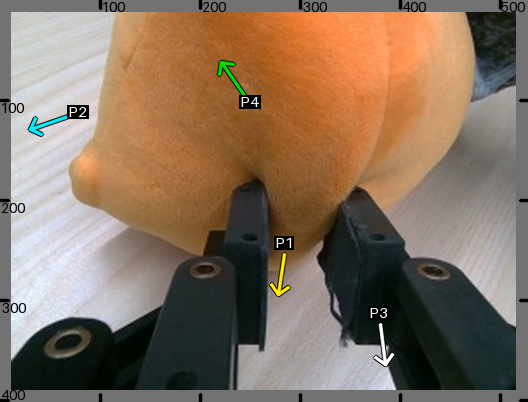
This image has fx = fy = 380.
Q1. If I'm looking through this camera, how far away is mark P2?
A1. Somewhere near 176 millimetres.

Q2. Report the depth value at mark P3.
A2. I'd estimate 143 millimetres.

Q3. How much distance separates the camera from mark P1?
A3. 152 millimetres, roughly.

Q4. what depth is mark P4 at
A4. 98 millimetres, roughly.

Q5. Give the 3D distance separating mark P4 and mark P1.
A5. That's roughly 93 millimetres.

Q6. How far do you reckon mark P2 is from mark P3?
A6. It comes to 186 millimetres.

